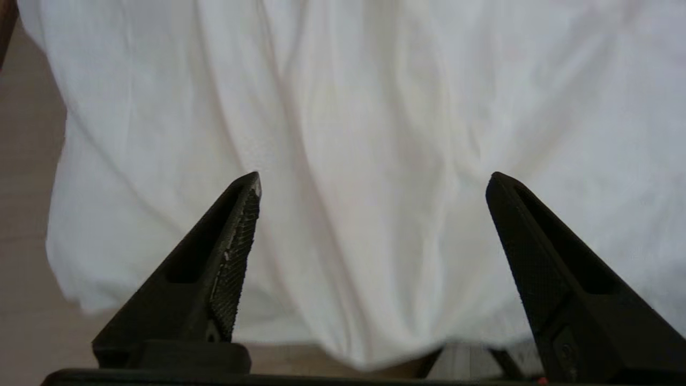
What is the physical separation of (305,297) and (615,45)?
342 millimetres

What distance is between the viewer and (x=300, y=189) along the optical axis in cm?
32.8

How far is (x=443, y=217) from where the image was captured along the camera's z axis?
318 millimetres

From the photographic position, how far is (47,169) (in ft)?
3.174

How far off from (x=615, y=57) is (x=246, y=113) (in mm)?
331

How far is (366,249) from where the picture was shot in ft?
1.049

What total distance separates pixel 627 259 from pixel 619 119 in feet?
0.421

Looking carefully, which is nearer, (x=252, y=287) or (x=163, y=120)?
(x=252, y=287)

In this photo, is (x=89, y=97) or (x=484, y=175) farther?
(x=89, y=97)

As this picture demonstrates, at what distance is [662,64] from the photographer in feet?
0.963

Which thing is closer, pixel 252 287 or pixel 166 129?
pixel 252 287

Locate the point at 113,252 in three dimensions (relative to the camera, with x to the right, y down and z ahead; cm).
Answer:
(-22.5, 5.2, 33.6)

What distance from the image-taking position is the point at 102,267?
335 mm

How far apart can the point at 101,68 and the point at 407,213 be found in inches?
14.43

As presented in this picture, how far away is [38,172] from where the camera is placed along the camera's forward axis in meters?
0.963

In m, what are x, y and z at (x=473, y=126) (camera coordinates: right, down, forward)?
(0.108, -0.061, 0.292)

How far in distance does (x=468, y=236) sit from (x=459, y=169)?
0.067 metres

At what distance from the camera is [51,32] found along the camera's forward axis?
0.387 meters

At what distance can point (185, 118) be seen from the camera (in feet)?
1.189

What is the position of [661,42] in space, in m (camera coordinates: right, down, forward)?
(0.271, -0.135, 0.298)
